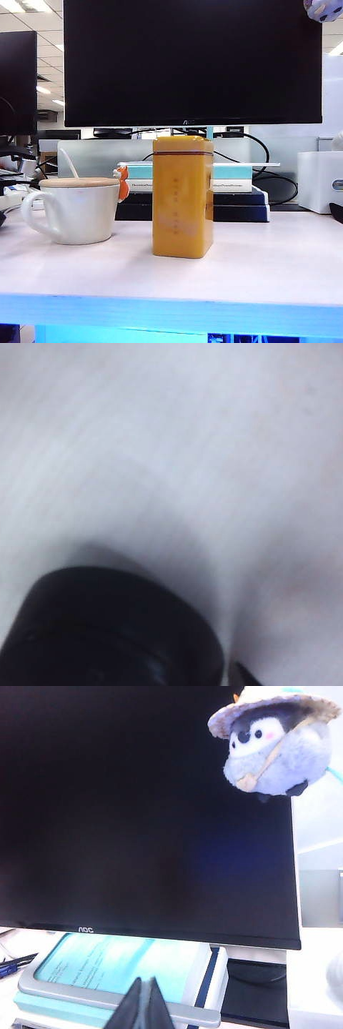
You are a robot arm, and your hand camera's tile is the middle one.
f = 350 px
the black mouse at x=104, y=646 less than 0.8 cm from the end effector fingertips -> no
